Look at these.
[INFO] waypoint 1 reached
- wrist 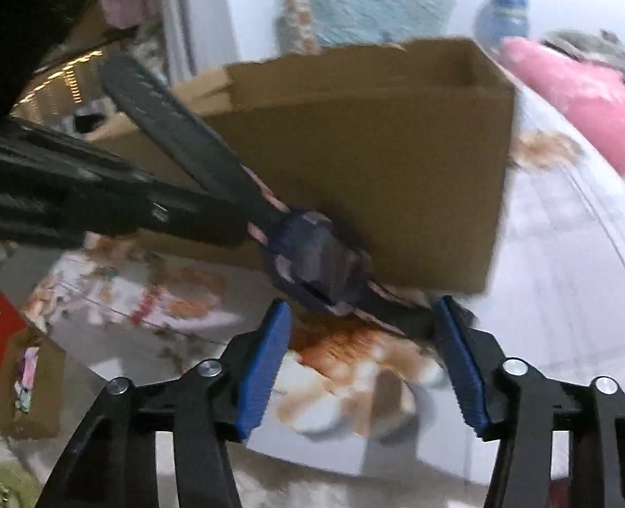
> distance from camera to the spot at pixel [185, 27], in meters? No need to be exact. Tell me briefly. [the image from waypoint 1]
1.47 metres, roughly.
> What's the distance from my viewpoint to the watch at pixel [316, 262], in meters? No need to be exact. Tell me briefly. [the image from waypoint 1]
Estimated at 0.12 metres.
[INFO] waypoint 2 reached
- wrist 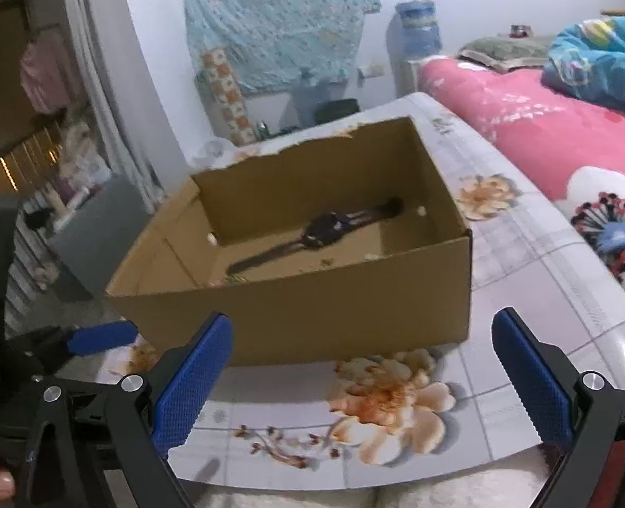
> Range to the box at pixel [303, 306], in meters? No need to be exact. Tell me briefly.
About 0.21 metres from the camera.
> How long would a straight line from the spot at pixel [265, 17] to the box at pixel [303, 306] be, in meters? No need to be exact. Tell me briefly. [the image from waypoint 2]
It's about 2.18 metres.
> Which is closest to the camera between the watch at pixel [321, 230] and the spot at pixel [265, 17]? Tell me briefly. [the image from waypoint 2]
The watch at pixel [321, 230], it seems.
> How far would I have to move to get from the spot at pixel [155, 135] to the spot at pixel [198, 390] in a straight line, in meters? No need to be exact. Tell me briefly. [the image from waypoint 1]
Somewhere around 0.08 metres.
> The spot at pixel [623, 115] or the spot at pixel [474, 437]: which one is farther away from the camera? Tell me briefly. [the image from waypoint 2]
The spot at pixel [623, 115], by depth.
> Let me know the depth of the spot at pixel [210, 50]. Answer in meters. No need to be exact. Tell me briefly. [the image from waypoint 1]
I'd estimate 1.58 metres.
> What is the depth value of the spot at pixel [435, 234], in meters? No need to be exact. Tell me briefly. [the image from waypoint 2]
Looks like 0.32 metres.
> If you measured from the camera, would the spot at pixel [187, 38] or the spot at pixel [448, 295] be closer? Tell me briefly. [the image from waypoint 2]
Going with the spot at pixel [448, 295].
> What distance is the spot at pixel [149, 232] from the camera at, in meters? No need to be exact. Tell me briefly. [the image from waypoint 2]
Close to 0.31 metres.
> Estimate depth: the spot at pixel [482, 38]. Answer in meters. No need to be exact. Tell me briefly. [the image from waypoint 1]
It's 1.49 metres away.
